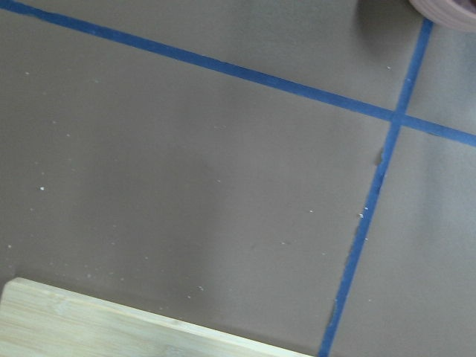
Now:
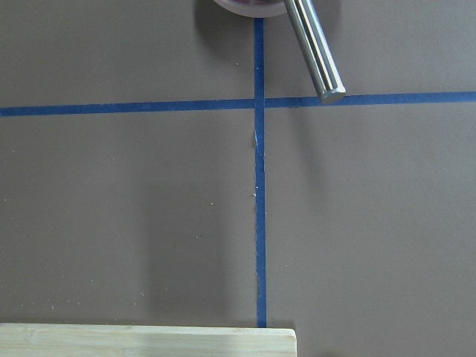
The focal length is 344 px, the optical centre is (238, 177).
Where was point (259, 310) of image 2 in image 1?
[325, 339]
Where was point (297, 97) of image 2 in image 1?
[439, 125]
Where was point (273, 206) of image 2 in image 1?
[376, 234]
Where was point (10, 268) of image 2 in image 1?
[50, 217]
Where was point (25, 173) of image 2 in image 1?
[102, 111]
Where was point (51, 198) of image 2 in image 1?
[126, 150]
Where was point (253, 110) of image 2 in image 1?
[388, 123]
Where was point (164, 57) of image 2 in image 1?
[309, 32]
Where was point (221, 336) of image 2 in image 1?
out of view
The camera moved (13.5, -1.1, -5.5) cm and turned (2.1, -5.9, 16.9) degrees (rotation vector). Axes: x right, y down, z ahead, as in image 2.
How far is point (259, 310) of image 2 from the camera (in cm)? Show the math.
Same point in image 1: (325, 339)
Lens distortion: small
Without the rotation = (325, 339) rotated by (-2.1, 5.9, -16.9) degrees = (414, 322)
Disparity in x = 414 − 259 = 155 px
Pixels from centre = 414 − 238 = 176 px
Depth = (focal length × move right − pixels from centre × move ahead) / disparity = (344 × 13.5 − 176 × (-5.5)) / 155 = (4644 − (-968)) / 155 = 5612 / 155 = 36.2 cm
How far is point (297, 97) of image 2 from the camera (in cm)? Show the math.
Same point in image 1: (439, 125)
Lens distortion: small
Without the rotation = (439, 125) rotated by (-2.1, 5.9, -16.9) degrees = (463, 70)
Disparity in x = 463 − 297 = 166 px
Pixels from centre = 463 − 238 = 225 px
Depth = (focal length × move right − pixels from centre × move ahead) / disparity = (344 × 13.5 − 225 × (-5.5)) / 166 = (4644 − (-1237.5)) / 166 = 5881.5 / 166 = 35.4 cm
